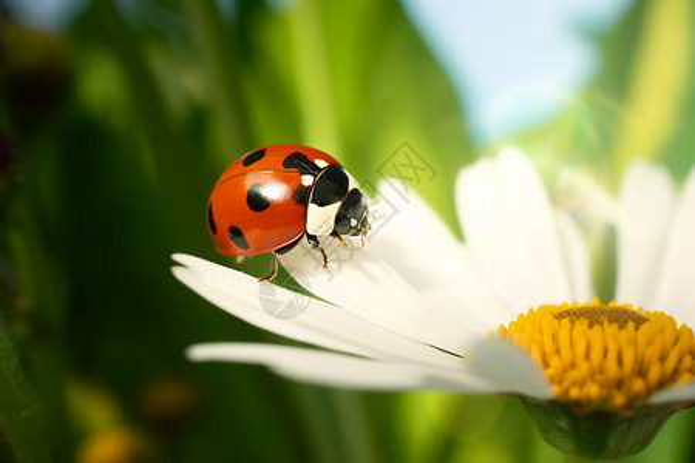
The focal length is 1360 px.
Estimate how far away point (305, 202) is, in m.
0.076
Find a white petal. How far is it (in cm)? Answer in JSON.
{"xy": [342, 368], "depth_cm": 5.4}
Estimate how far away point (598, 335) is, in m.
0.067
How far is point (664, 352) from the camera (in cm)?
6.7
